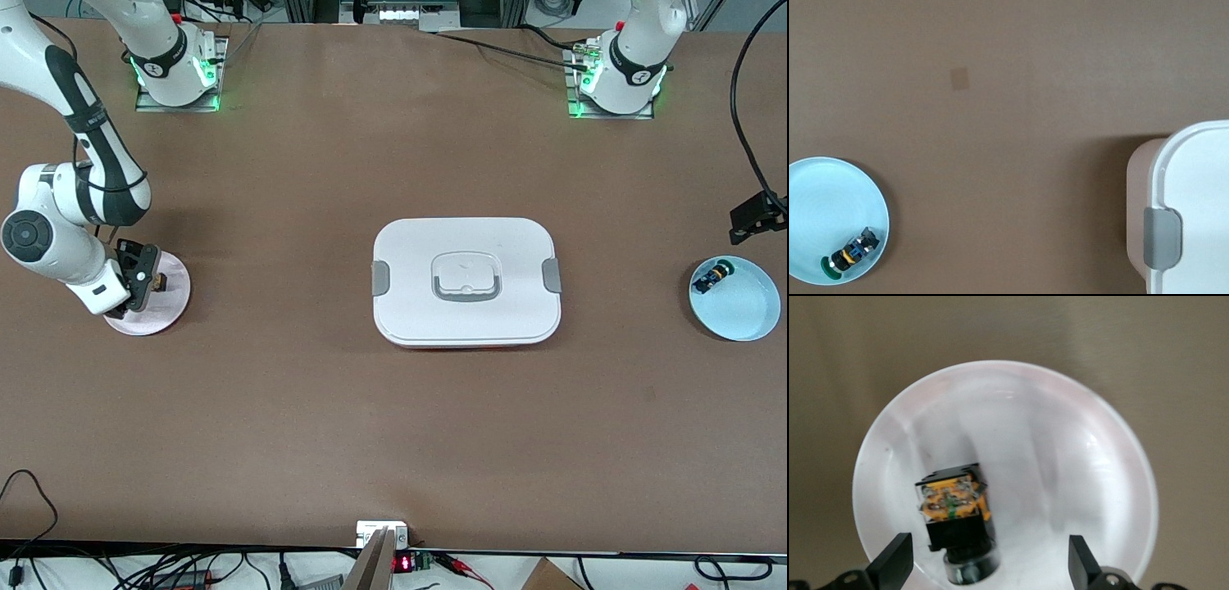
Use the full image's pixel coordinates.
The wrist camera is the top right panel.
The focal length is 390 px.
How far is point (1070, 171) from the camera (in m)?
0.551
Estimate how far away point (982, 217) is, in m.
0.560
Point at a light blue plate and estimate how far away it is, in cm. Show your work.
Position in the image: (809, 211)
Edges: (823, 157), (823, 285)
Apparent span = 285 - 157 = 128 px
Real span: about 18.3 cm
Distance = focal length * real span / apparent span = 390 * 18.3 / 128 = 55.8 cm
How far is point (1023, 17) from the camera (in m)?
0.526
